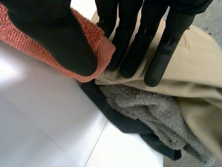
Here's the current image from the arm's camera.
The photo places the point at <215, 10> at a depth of 46 centimetres.
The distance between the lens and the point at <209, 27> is 49 centimetres.
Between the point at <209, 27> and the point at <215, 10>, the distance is 5 centimetres.
